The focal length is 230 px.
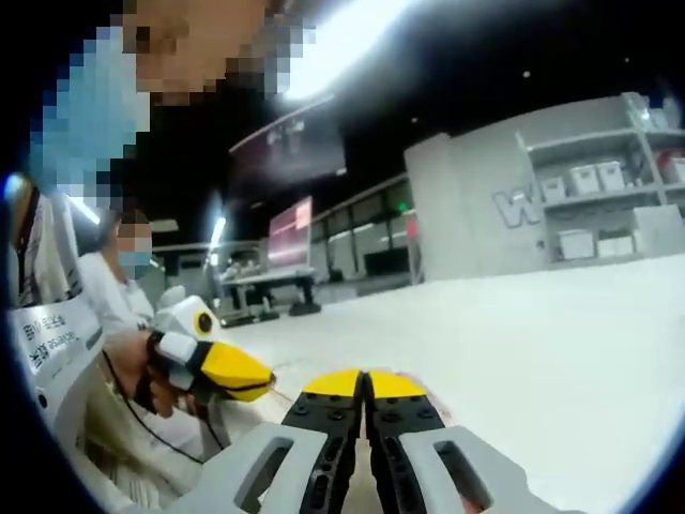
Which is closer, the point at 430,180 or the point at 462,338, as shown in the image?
the point at 462,338

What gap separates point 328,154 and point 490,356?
728 mm

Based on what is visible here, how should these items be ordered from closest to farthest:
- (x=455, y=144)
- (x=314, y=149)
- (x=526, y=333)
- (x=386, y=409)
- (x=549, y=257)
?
(x=386, y=409), (x=526, y=333), (x=314, y=149), (x=549, y=257), (x=455, y=144)

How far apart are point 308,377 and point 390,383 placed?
161 mm

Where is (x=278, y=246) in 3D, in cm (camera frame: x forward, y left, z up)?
(88.4, 31.4, 8.1)

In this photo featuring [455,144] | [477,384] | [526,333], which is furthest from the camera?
[455,144]

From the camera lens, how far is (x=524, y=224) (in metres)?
2.150

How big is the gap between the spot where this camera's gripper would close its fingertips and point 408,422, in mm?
67

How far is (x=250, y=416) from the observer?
0.136 metres

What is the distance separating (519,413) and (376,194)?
13.861 ft

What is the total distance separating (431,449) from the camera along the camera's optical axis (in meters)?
0.045

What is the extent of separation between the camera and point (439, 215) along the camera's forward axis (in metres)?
2.844

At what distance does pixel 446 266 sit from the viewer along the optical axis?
2.802m

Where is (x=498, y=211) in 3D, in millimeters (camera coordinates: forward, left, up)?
(2381, -1764, 688)

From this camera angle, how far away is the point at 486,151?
7.851 feet

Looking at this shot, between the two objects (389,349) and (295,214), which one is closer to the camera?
(389,349)

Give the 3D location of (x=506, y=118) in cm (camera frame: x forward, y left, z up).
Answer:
(208.5, -204.1, 201.6)

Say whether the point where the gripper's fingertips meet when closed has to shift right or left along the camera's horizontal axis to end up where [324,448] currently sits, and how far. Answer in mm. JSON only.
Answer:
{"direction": "left", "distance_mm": 20}

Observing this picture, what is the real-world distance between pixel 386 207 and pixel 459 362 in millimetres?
3920

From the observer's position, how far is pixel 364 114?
2.489m

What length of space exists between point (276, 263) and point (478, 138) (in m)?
3.086

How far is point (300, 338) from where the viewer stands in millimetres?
381

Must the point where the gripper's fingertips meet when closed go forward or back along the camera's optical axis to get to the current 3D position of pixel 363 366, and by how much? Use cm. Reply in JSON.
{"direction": "forward", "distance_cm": 11.1}

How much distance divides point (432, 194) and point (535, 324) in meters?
2.960

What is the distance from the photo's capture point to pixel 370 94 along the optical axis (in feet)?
7.013

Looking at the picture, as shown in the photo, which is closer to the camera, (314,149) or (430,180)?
(314,149)

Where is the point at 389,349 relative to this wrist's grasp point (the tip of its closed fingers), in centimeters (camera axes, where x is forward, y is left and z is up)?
(15.8, -3.2, -5.4)
